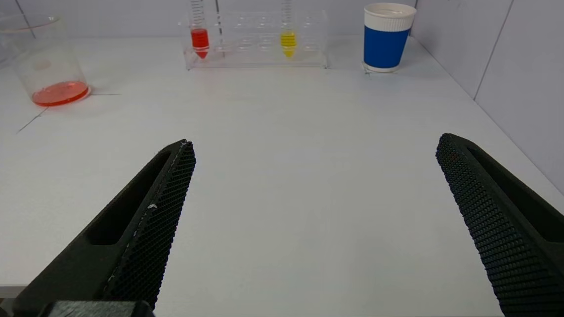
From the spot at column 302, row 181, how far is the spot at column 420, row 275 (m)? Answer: They're about 0.133 meters apart.
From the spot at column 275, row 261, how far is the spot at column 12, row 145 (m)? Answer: They're about 0.344 meters apart.
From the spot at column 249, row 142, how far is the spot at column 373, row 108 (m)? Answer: They're about 0.173 meters apart.
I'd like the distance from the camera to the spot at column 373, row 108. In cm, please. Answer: About 42.2 centimeters.
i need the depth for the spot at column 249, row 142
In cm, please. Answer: The camera is 36.9 centimeters from the spot at column 249, row 142.
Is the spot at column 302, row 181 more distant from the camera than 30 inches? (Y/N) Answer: N
